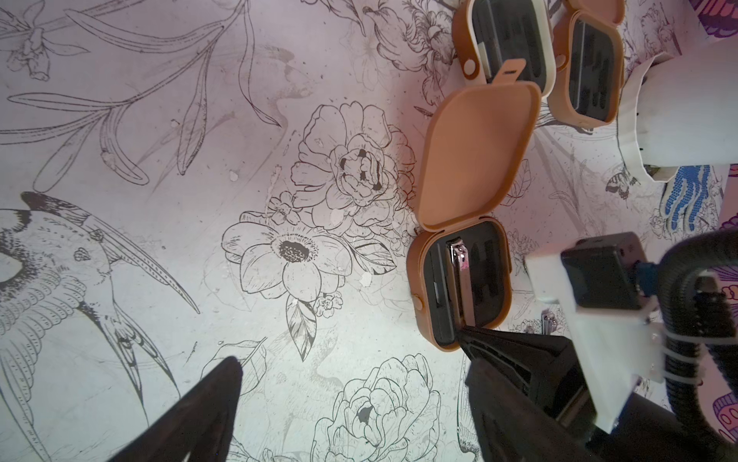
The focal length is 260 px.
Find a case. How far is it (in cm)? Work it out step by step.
Position in the image: (482, 124)
Edge pixels: (448, 350), (488, 84)
Span in the image = sqrt((488 - 448)^2 + (350 - 84)^2) = 269 px
True span: about 21.2 cm
Distance = focal length * true span / span in the image = 260 * 21.2 / 269 = 20.5 cm
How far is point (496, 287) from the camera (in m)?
0.270
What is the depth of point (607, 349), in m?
0.138
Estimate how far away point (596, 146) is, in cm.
34.1
